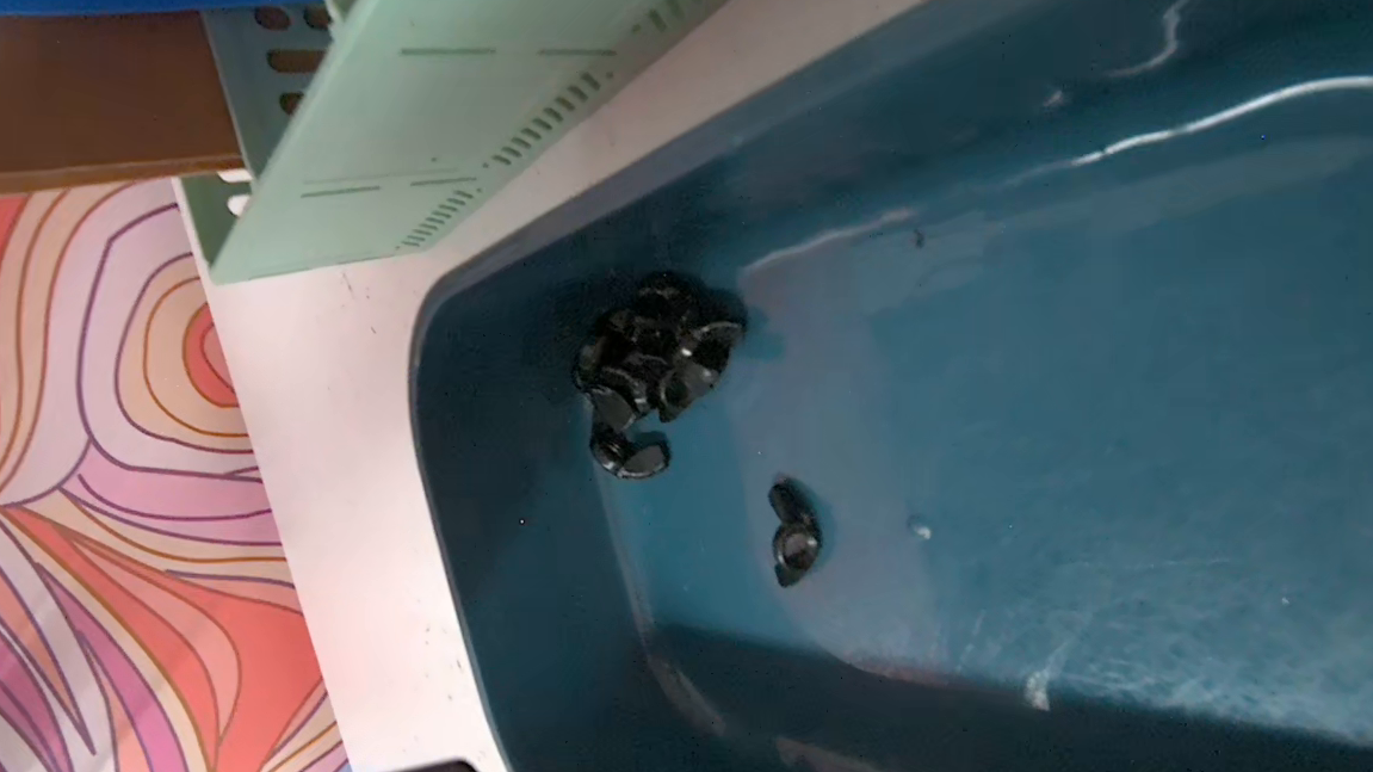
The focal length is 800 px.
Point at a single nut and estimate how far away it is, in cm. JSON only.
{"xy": [795, 531], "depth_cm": 21.3}
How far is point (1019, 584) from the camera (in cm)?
17.3
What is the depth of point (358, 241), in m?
0.305
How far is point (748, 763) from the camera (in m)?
0.247
